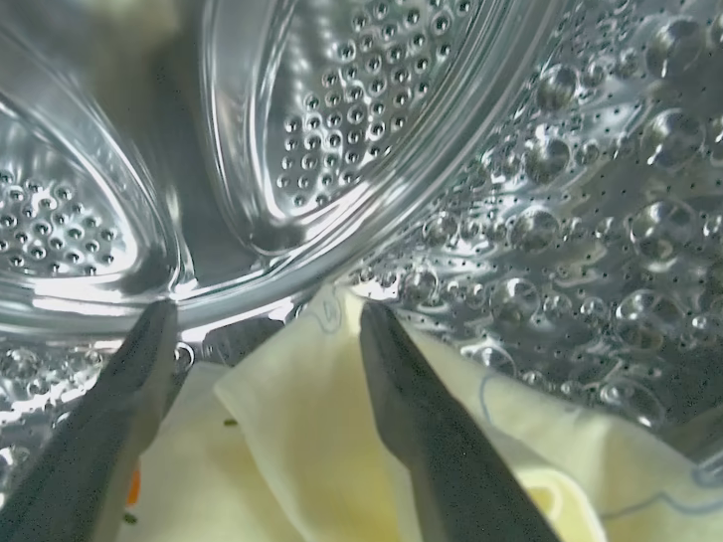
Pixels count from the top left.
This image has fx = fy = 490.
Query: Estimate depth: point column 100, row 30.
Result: In camera coordinates, point column 100, row 30 has a depth of 0.205 m.
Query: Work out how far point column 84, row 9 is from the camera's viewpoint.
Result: Point column 84, row 9 lies at roughly 0.196 m from the camera.
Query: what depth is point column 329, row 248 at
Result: Along the camera's viewing axis, point column 329, row 248 is 0.361 m out.
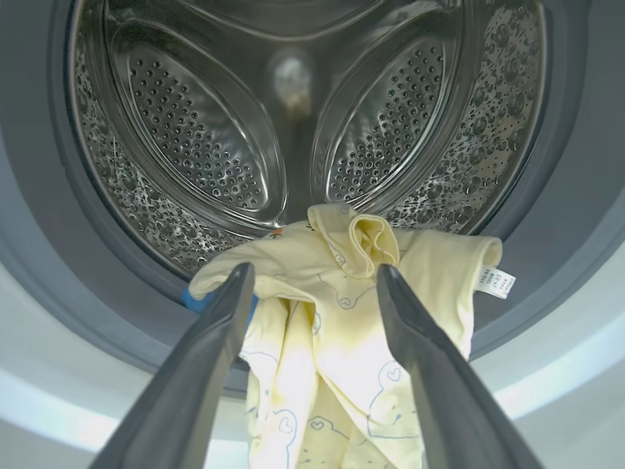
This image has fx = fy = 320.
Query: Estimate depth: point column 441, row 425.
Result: In camera coordinates, point column 441, row 425 has a depth of 0.064 m.
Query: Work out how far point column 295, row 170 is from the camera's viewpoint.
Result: Point column 295, row 170 lies at roughly 0.499 m from the camera.
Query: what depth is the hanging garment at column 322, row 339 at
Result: Along the camera's viewing axis, the hanging garment at column 322, row 339 is 0.219 m out.
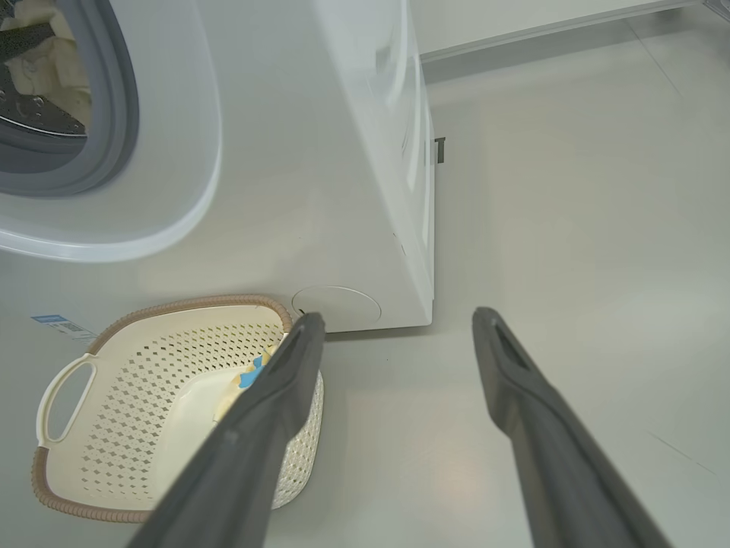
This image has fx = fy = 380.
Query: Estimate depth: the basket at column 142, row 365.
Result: In camera coordinates, the basket at column 142, row 365 has a depth of 0.545 m.
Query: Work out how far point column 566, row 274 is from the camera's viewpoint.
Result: Point column 566, row 274 lies at roughly 0.481 m from the camera.
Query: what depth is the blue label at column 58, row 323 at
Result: Along the camera's viewing axis, the blue label at column 58, row 323 is 0.589 m out.
